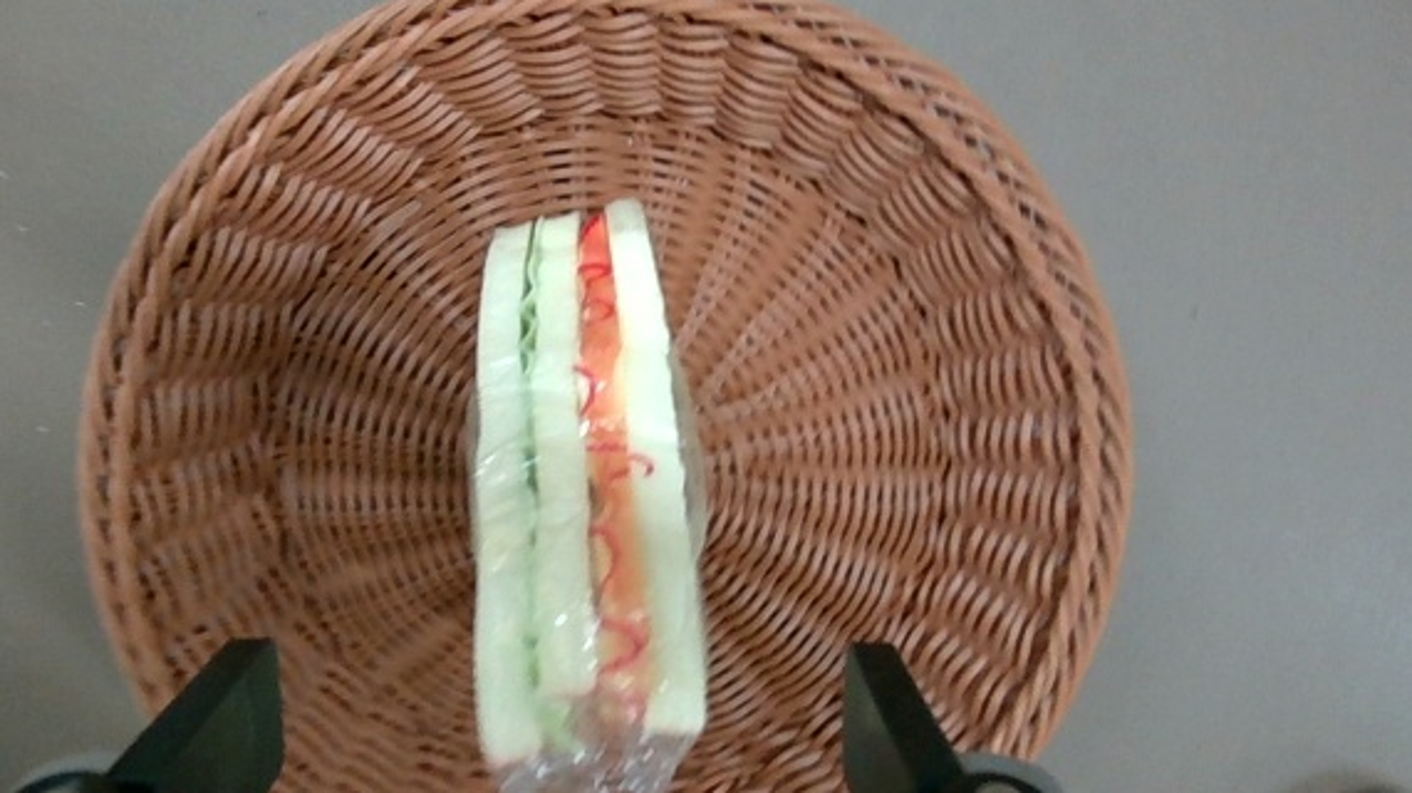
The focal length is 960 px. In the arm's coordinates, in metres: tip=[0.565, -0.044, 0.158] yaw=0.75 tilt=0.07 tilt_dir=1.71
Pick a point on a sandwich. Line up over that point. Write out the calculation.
Sandwich: at (585, 499)
Going straight down, the gripper lands at: (575, 566)
Error right in the image ≈ 0.002 m
Error up in the image ≈ 0.011 m
Image right, in the arm's axes = (cos(yaw), sin(yaw)) = (cos(0.75), sin(0.75)) = (0.732, 0.682)
Image up, in the arm's axes = (-sin(yaw), cos(yaw)) = (-0.682, 0.732)
Move = error right × image right + error up × image up = 0.002 × (0.732, 0.682) + 0.011 × (-0.682, 0.732) = (-0.006, 0.009) m
Goal = tip + move = (0.565, -0.044) + (-0.006, 0.009) = (0.559, -0.035) m
Length of the move = √((-0.006)² + 0.009²) = 0.011 m
Lined up before the move (within 0.02 m)? 0.011 < 0.02, so yes
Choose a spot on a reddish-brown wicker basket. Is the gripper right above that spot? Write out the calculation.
Reddish-brown wicker basket: at (910, 363)
Going straight down, the gripper lands at: (575, 566)
Error right in the image ≈ 0.106 m
Error up in the image ≈ 0.031 m
Image right, in the arm's axes = (cos(yaw), sin(yaw)) = (cos(0.75), sin(0.75)) = (0.732, 0.682)
Image up, in the arm's axes = (-sin(yaw), cos(yaw)) = (-0.682, 0.732)
Move = error right × image right + error up × image up = 0.106 × (0.732, 0.682) + 0.031 × (-0.682, 0.732) = (0.056, 0.095) m
Goal = tip + move = (0.565, -0.044) + (0.056, 0.095) = (0.621, 0.051) m
Length of the move = √(0.056² + 0.095²) = 0.110 m
Lined up (within 0.02 m)? 0.110 ≥ 0.02, so no
